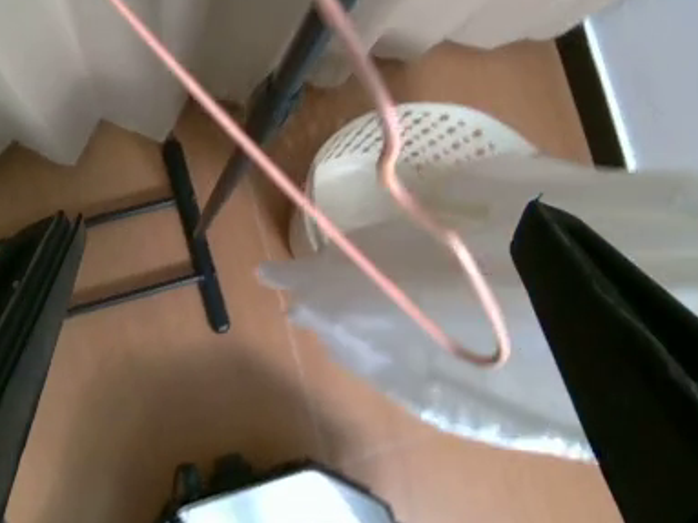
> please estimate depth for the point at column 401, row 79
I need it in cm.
141 centimetres
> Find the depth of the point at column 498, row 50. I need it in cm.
150 centimetres
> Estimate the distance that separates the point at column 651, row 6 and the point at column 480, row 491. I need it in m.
1.07 metres
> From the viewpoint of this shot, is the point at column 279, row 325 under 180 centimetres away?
yes
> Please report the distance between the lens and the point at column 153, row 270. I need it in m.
1.19 metres
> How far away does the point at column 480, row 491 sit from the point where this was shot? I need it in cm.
137 centimetres
